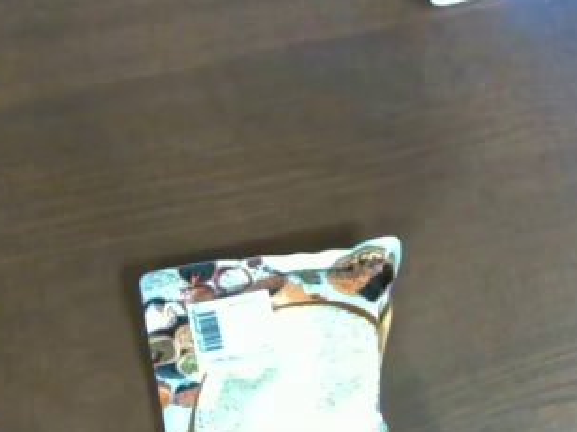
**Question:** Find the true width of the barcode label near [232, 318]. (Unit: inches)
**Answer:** 1.8 inches

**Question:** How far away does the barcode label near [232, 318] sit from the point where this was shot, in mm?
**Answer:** 358 millimetres

